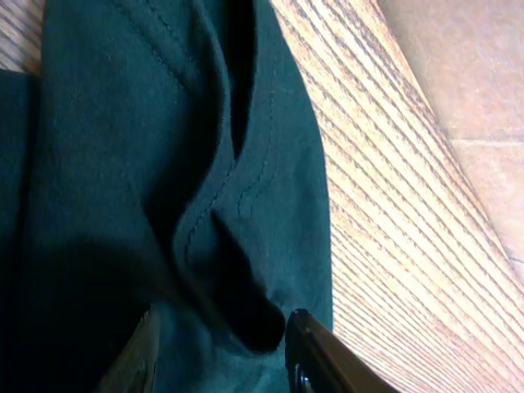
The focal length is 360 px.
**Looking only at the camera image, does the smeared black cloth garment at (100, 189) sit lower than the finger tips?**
no

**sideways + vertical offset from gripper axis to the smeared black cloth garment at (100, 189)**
1.3 in left, 1.3 in up

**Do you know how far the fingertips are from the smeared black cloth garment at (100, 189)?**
~1.9 in

